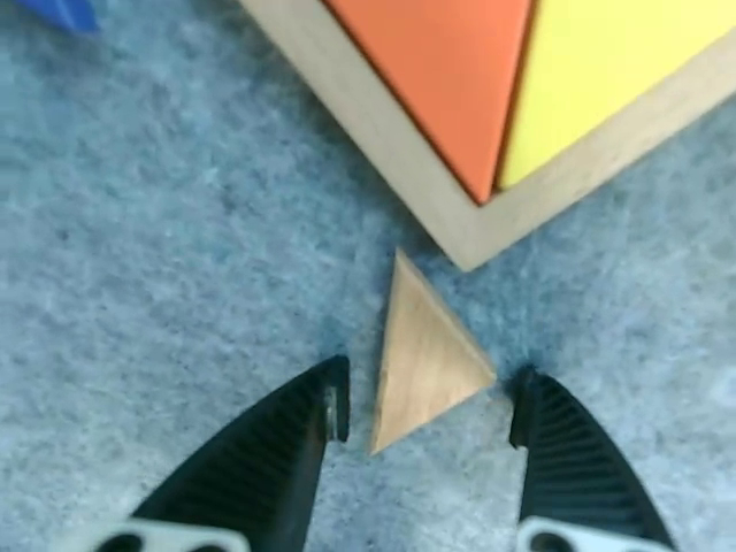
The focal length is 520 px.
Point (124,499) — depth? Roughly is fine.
5 inches.
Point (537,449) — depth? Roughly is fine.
4 inches.
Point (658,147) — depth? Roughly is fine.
4 inches.
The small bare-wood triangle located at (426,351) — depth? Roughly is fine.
4 inches.
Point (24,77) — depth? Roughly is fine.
4 inches.
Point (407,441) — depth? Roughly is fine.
5 inches.
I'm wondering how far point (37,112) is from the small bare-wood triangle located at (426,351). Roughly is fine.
3 inches.
